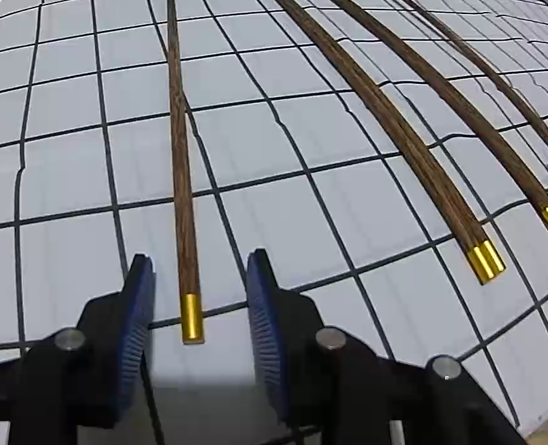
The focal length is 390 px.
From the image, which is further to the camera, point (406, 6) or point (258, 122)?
point (406, 6)

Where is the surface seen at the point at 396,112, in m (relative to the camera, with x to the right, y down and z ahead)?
(0.066, -0.055, 0.194)

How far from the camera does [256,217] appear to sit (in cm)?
14.9

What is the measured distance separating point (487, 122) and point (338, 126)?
0.332 ft

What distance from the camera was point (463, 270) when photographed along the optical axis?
0.150 meters

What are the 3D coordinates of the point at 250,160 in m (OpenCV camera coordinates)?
(-0.010, -0.026, 0.163)

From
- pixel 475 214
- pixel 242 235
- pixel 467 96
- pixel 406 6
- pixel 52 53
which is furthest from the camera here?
pixel 406 6

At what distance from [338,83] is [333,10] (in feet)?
0.310

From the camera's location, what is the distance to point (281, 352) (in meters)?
0.082

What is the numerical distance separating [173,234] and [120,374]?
2.84 inches

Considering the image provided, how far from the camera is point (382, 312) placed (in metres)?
0.136

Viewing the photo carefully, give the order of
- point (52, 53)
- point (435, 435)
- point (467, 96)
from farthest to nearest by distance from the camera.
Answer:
point (467, 96), point (52, 53), point (435, 435)

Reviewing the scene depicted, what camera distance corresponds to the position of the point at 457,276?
148mm

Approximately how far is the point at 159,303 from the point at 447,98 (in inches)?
7.70

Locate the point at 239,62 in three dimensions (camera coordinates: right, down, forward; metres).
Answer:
(-0.017, -0.088, 0.203)

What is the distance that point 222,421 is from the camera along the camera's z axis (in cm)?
10.8

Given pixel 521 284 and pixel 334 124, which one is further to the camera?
pixel 334 124

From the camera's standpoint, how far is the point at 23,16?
0.206 metres

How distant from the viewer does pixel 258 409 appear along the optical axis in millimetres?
112

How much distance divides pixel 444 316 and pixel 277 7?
22.5 centimetres

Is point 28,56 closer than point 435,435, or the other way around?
point 435,435

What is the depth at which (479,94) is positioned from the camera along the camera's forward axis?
0.736ft

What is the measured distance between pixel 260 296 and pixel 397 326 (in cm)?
6.0
